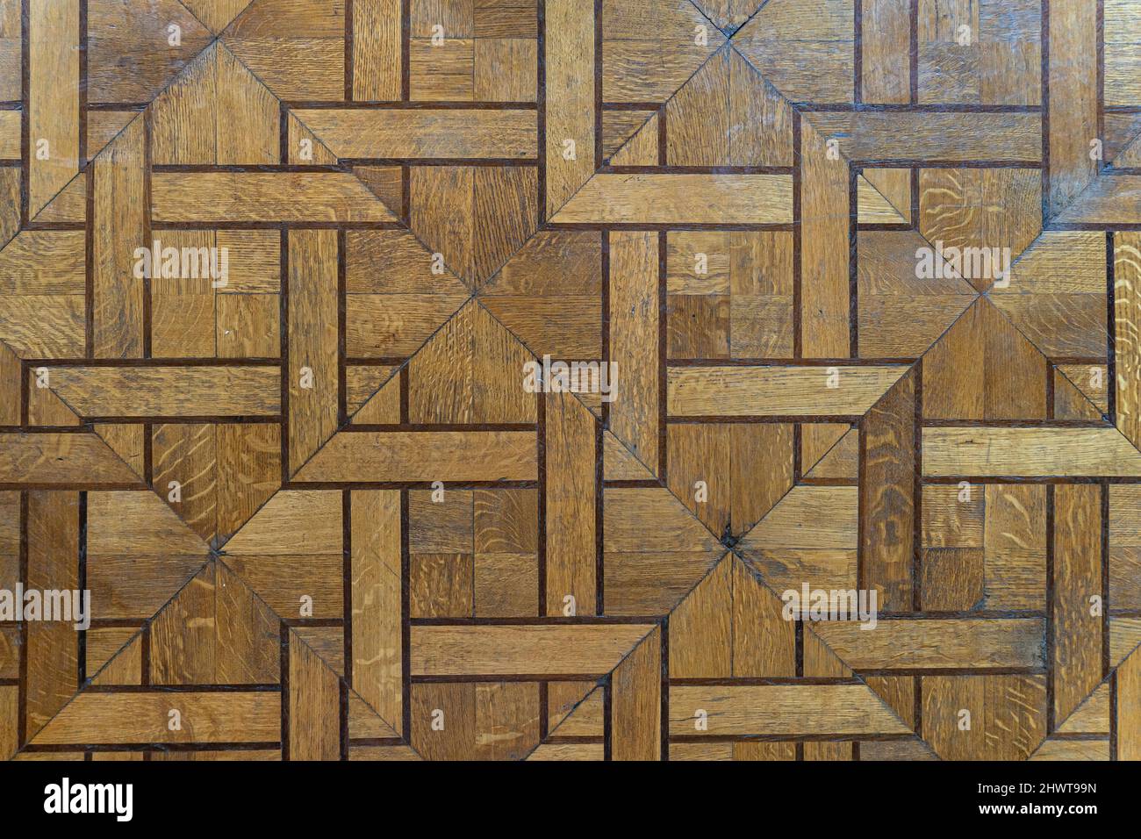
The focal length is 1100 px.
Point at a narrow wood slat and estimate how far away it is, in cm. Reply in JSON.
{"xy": [155, 720], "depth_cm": 133.9}
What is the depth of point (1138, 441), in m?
1.366
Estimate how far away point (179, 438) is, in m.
1.341
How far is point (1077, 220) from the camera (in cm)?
136.1
